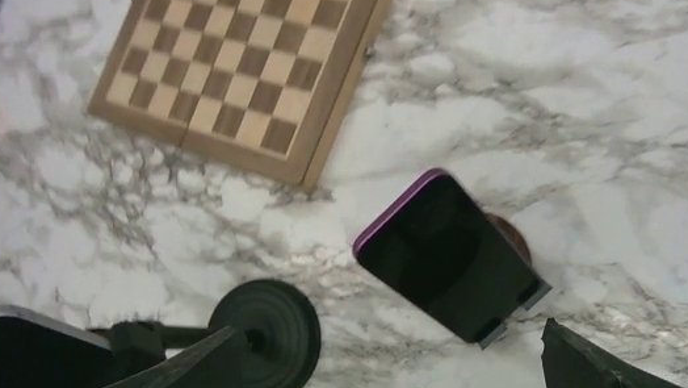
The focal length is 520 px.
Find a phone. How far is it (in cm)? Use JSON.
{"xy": [432, 245], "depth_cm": 29.7}
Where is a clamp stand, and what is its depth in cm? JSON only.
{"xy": [275, 316], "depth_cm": 45.3}
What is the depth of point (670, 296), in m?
0.372
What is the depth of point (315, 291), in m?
0.460
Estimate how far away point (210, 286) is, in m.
0.495
